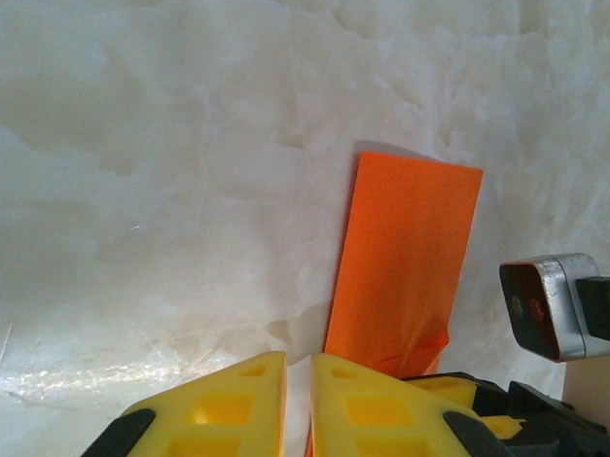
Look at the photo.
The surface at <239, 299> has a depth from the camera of 5 in.
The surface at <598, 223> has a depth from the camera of 14 in.
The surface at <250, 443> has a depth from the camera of 2 in.
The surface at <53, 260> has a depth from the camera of 4 in.
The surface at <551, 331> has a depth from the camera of 6 in.
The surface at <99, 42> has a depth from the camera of 4 in.
